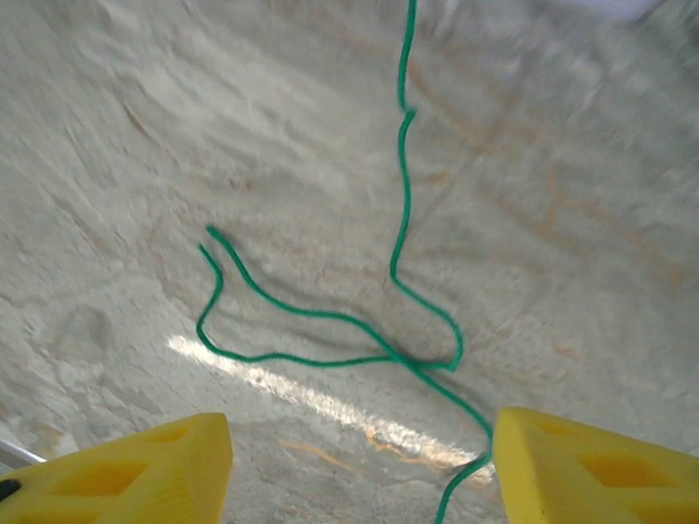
From where this photo was taken, how far away is the point at <453, 285>? (Unit: mm) Use a full sentence.
Answer: In this image, the depth of the point at <453, 285> is roughly 184 mm.
Tell me if the point at <232, 358> is nearer to the camera than 100 mm. Answer yes or no.
Answer: No
Guess how far the point at <49, 467> is from the lens. (Unit: mm) Use a full sentence.
Answer: The point at <49, 467> sits 70 mm from the camera.
Does the gap between the lens and the point at <550, 46> exceed 100 mm? Answer yes or no.
Answer: Yes
Looking at this photo, is the point at <50, 304> farther from the camera than the point at <482, 326>? Answer yes or no.
Answer: Yes
What's the camera's distance to the point at <177, 125>? (Unit: mm) Use a full sentence.
Answer: The depth of the point at <177, 125> is 207 mm.
